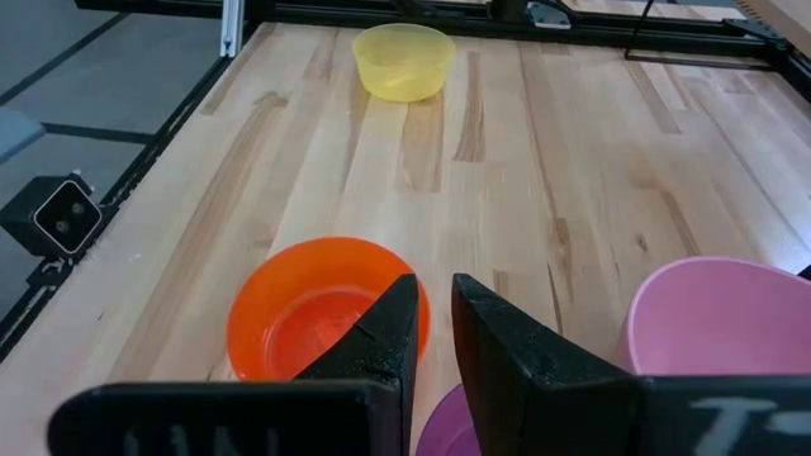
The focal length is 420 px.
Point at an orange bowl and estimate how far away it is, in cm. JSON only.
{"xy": [308, 293], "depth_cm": 29.5}
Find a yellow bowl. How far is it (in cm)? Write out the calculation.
Position in the image: (403, 52)
Edges: (357, 62), (449, 62)
Span in pixels = 449 - 357 = 92 px
Actual span ≈ 10.3 cm
Distance = focal length · actual span / span in pixels = 420 · 10.3 / 92 = 47.0 cm
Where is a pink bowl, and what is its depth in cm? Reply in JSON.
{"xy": [719, 312], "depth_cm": 25.6}
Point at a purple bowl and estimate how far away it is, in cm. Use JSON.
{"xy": [449, 435], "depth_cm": 23.2}
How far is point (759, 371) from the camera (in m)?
0.251
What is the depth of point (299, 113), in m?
0.455
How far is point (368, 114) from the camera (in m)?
0.458
